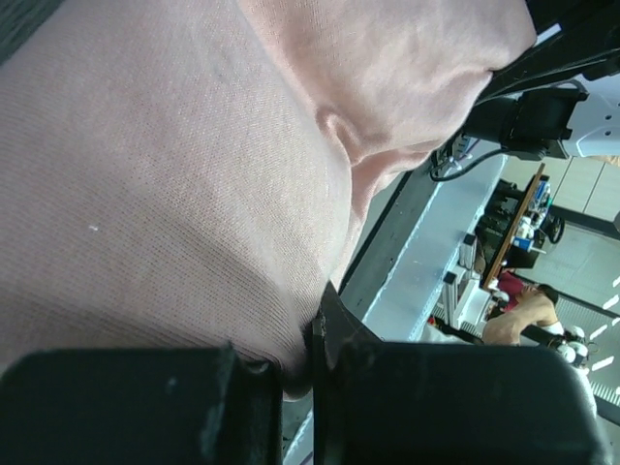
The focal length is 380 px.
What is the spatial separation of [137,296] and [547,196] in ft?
11.250

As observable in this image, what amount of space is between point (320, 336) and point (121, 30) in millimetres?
83

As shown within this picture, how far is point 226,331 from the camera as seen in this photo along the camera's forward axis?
0.279ft

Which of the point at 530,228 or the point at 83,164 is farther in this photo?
the point at 530,228

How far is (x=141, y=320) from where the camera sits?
0.077 metres

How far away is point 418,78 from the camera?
0.480ft

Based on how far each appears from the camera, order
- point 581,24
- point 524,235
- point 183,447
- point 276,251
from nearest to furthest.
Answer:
point 183,447, point 276,251, point 581,24, point 524,235

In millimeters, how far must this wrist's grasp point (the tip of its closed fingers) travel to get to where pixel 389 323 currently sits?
551

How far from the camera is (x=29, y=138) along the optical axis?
0.245 feet

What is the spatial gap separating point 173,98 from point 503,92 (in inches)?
6.66

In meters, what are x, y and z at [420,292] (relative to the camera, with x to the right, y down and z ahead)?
(0.225, 0.117, 0.776)

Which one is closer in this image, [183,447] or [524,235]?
[183,447]

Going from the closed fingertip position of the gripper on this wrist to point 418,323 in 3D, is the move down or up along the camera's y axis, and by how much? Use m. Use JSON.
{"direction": "down", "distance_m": 0.184}

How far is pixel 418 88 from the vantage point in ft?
0.487

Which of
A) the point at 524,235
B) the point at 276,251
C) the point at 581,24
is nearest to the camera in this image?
the point at 276,251

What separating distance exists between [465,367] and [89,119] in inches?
3.26

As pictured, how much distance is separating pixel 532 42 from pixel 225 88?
13.8 centimetres

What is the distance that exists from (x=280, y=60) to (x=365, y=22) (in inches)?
1.25

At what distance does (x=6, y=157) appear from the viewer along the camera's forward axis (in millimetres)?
74

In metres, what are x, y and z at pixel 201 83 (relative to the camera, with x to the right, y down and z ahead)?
(-0.027, -0.037, 0.093)

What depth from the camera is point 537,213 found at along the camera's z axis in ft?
9.628

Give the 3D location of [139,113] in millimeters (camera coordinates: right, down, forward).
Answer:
(-38, -27, 83)

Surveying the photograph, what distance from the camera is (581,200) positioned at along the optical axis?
371.3cm

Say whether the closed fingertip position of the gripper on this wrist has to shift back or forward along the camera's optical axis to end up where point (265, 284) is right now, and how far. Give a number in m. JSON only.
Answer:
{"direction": "back", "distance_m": 0.058}

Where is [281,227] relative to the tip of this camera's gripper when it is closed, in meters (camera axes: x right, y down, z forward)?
(-0.005, -0.020, -0.046)

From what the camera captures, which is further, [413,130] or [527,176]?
[527,176]

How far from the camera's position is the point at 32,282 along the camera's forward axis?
0.237 ft
